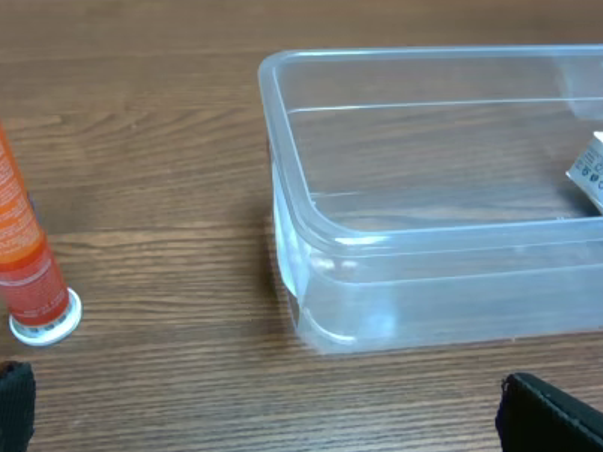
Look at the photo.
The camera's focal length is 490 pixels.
Estimate the distance between the camera and point (277, 428).

About 0.218m

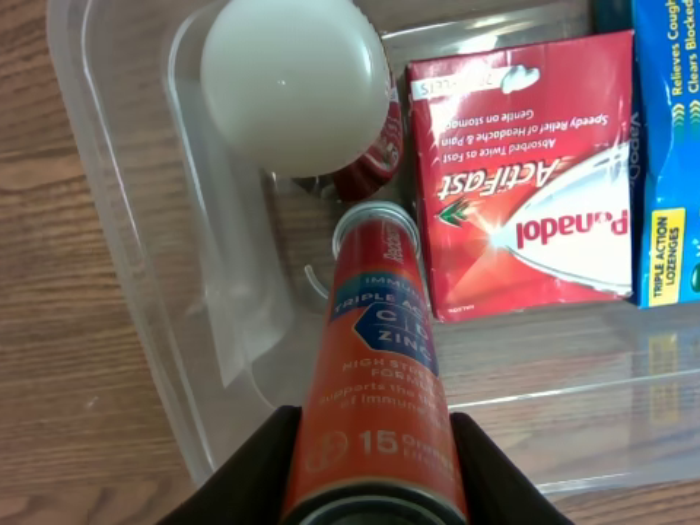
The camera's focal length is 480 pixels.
Estimate the distance between the camera and point (343, 486).

About 0.063m

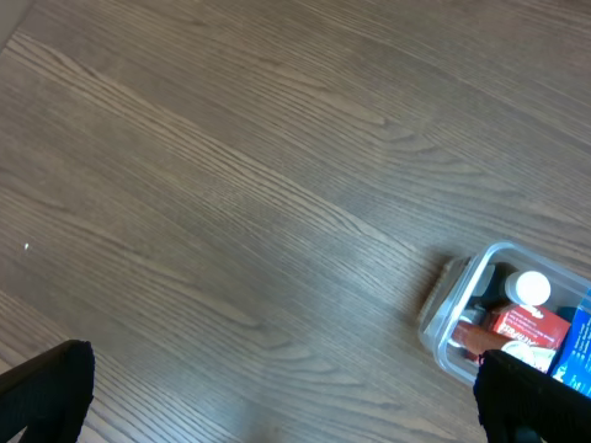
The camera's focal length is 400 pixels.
Estimate the distance between the camera and point (394, 112).

About 0.486m

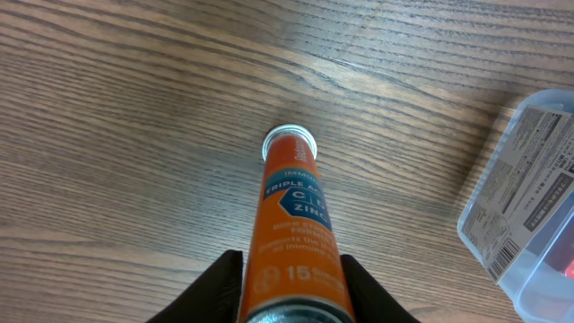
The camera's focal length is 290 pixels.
Estimate the distance between the camera and point (407, 34).

About 0.164m

